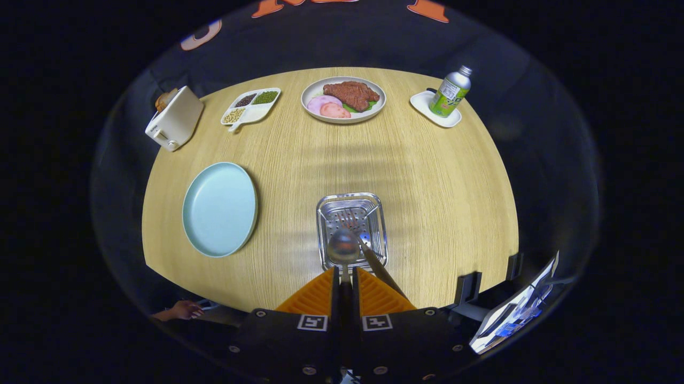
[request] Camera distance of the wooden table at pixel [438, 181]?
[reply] About 31.3 cm
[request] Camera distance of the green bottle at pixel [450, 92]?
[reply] About 27.9 cm
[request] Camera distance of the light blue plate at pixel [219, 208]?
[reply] About 29.1 cm
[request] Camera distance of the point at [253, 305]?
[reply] About 24.7 cm
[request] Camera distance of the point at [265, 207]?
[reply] About 30.1 cm
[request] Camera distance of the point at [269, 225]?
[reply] About 29.3 cm
